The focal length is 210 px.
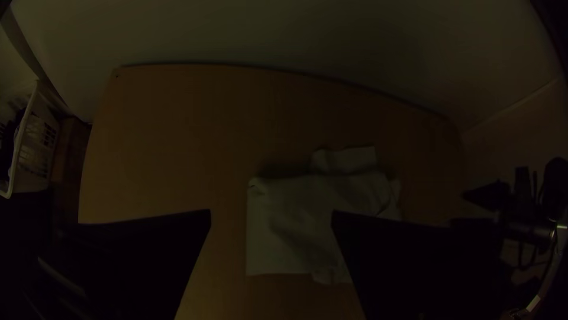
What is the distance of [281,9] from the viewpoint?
0.962 ft

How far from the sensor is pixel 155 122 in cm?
34.4

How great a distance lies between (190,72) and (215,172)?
228 mm

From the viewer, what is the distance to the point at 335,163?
39.2cm

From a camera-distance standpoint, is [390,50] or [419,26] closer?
[419,26]

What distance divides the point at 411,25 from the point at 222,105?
17.25 inches

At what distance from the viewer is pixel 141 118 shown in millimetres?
340

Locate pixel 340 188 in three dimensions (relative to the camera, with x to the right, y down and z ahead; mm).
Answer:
(120, 46, 340)

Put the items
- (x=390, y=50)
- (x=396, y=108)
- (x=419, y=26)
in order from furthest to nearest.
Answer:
(x=396, y=108), (x=390, y=50), (x=419, y=26)

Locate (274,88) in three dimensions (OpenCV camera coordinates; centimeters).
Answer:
(0.8, -15.7, 41.8)

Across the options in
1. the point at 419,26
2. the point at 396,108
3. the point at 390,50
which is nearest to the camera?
the point at 419,26

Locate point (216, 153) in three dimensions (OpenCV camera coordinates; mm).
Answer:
(-97, -15, 355)

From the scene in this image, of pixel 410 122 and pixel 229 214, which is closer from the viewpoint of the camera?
pixel 229 214

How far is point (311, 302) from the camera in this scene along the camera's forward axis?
31.5cm

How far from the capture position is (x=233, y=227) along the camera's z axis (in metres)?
0.328

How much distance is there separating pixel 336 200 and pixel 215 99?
0.296 meters

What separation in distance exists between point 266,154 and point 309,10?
287mm

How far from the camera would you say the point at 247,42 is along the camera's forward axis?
0.376 meters

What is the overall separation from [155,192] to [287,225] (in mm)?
230

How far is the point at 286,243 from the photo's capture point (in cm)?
29.1

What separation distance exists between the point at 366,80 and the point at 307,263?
47.5cm

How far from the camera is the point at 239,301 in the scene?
0.293 metres

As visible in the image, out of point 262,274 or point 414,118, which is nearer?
point 262,274
